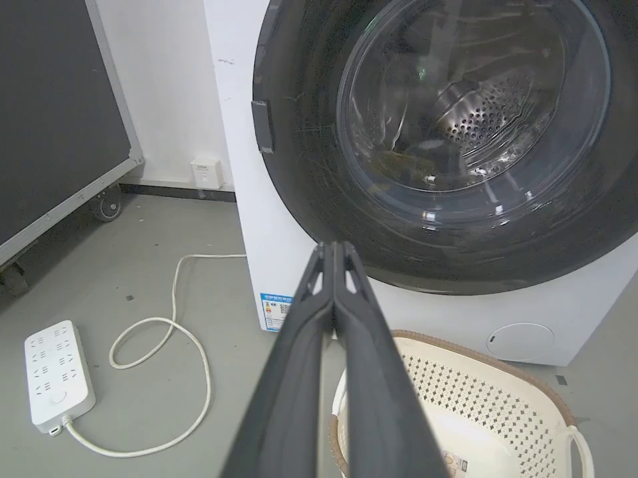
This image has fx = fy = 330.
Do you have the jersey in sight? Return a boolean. False
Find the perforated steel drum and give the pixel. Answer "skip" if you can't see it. (480, 119)
